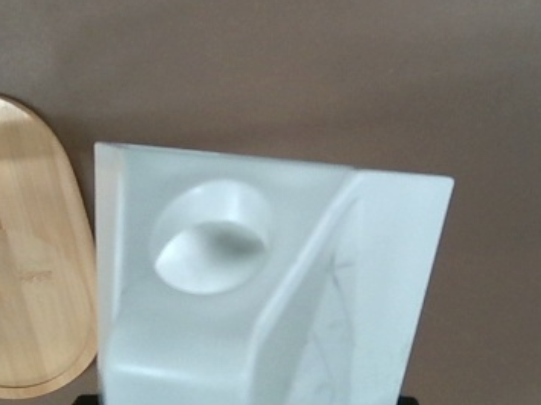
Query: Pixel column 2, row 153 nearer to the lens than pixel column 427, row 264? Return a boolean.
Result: False
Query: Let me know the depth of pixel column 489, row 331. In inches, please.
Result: 17.4 inches
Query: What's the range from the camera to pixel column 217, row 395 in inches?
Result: 3.8 inches
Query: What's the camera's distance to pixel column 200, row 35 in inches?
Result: 15.2 inches
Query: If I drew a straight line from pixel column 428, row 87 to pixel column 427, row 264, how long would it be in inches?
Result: 11.6 inches
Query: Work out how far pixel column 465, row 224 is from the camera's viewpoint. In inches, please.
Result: 16.6 inches
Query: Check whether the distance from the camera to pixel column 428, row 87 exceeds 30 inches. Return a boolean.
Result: False
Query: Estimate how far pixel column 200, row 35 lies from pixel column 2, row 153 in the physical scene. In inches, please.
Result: 5.9 inches
